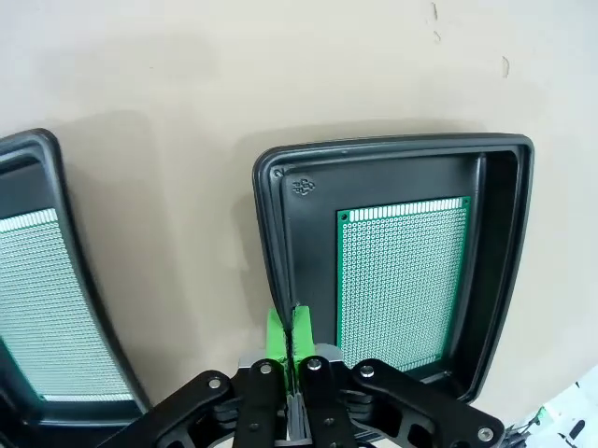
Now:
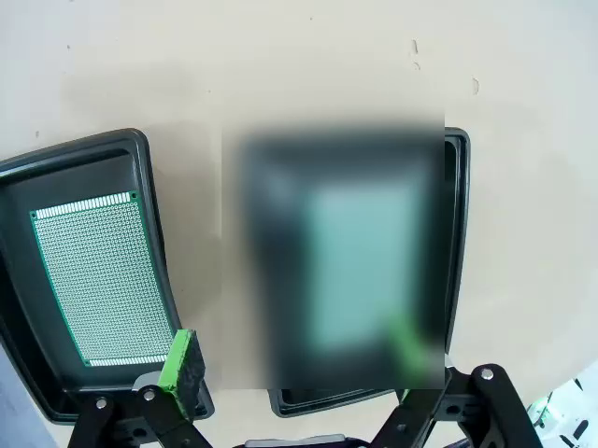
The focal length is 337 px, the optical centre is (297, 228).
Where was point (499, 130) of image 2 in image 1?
[530, 123]
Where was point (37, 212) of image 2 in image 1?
out of view
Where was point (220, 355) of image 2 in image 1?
hidden
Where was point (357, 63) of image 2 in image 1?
[359, 28]
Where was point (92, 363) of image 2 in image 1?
[46, 398]
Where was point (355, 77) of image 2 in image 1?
[356, 46]
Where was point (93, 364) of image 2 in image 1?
[48, 399]
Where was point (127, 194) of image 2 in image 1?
[55, 210]
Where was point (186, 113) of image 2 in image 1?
[122, 99]
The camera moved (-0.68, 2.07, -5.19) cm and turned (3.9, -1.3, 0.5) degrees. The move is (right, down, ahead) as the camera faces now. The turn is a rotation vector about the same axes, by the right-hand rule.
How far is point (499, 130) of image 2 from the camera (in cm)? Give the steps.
Same point in image 1: (530, 123)
Lens distortion: too large to triangulate
Depth ≈ 22.6 cm
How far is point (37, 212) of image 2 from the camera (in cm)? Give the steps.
Same point in image 1: out of view, so can't triangulate
Depth ≈ 16.5 cm
